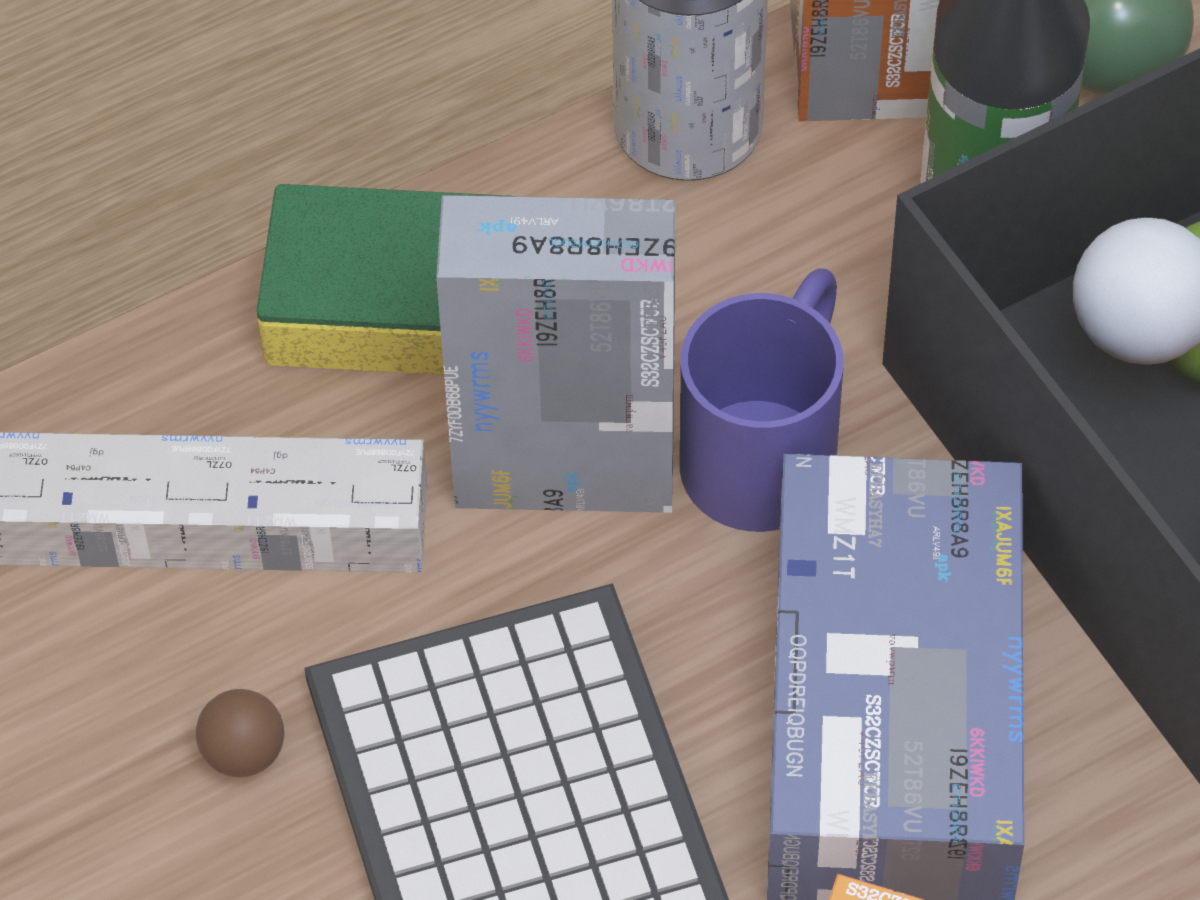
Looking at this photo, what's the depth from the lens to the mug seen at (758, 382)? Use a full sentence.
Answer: The depth of the mug seen at (758, 382) is 1.62 metres.
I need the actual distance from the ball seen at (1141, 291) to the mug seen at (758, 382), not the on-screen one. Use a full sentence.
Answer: distance from the ball seen at (1141, 291) to the mug seen at (758, 382) is roughly 0.17 metres
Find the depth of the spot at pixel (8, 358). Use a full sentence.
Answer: From the lens, the spot at pixel (8, 358) is about 2.57 metres away.
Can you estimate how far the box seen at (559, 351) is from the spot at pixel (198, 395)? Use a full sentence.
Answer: The 3D distance between the spot at pixel (198, 395) and the box seen at (559, 351) comes to 0.20 metres.
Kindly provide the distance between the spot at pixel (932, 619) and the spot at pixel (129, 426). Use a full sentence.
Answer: The distance of the spot at pixel (932, 619) from the spot at pixel (129, 426) is about 0.36 metres.
